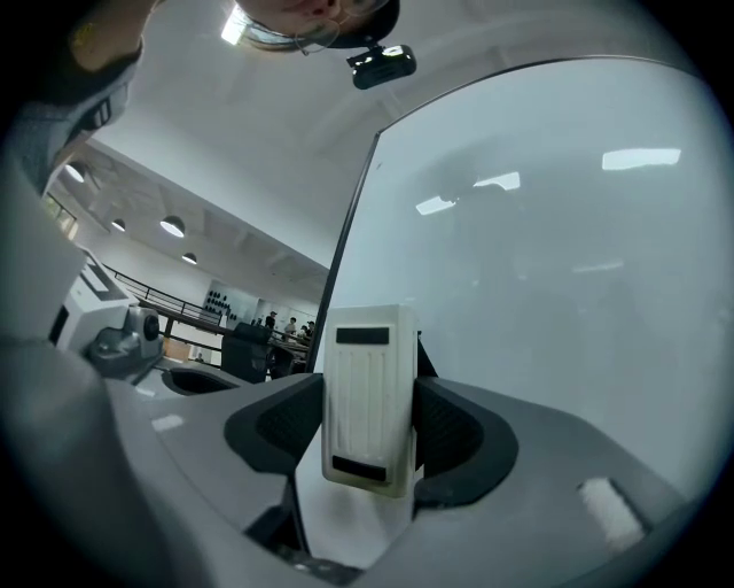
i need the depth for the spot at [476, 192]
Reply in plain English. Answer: The spot at [476, 192] has a depth from the camera of 15 cm.
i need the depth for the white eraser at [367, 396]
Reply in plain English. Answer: The white eraser at [367, 396] has a depth from the camera of 9 cm.
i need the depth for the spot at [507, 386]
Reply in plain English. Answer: The spot at [507, 386] has a depth from the camera of 9 cm.
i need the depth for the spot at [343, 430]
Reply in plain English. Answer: The spot at [343, 430] has a depth from the camera of 8 cm.
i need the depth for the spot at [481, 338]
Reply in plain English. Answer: The spot at [481, 338] has a depth from the camera of 11 cm.
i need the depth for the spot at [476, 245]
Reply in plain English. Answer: The spot at [476, 245] has a depth from the camera of 14 cm.
